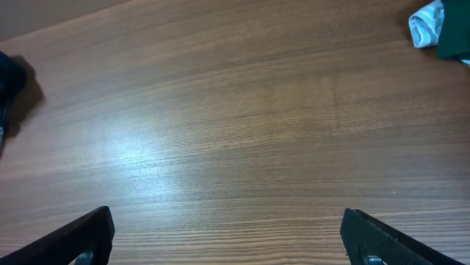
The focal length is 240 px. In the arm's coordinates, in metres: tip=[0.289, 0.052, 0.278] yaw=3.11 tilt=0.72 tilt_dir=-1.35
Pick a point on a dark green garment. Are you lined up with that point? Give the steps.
Dark green garment: at (454, 37)
Going straight down, the gripper lands at: (274, 202)
Gap right in the image ≈ 0.261 m
Gap up in the image ≈ 0.223 m
Image right, in the arm's axes = (cos(yaw), sin(yaw)) = (cos(3.11), sin(3.11)) = (-1.000, 0.032)
Image up, in the arm's axes = (-sin(yaw), cos(yaw)) = (-0.032, -1.000)
Move = gap right × image right + gap up × image up = 0.261 × (-1.000, 0.032) + 0.223 × (-0.032, -1.000) = (-0.268, -0.215) m
Goal = tip + move = (0.289, 0.052) + (-0.268, -0.215) = (0.021, -0.163) m
Length of the move = √((-0.268)² + (-0.215)²) = 0.344 m
Lined up (within 0.02 m)? 0.344 ≥ 0.02, so no
